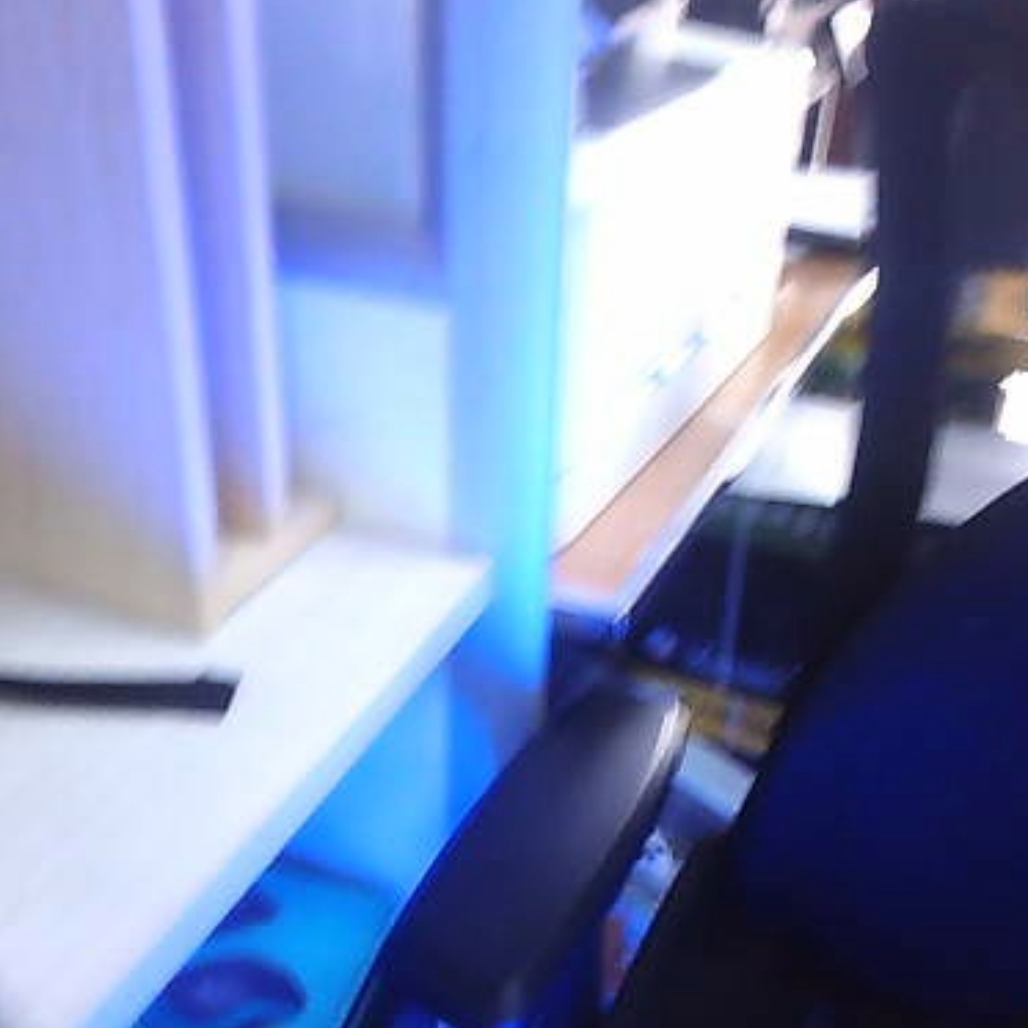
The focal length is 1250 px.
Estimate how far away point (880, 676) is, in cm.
67.2
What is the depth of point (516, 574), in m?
0.642
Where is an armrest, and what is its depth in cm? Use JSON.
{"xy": [533, 869], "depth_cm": 58.7}
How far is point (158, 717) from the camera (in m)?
0.532
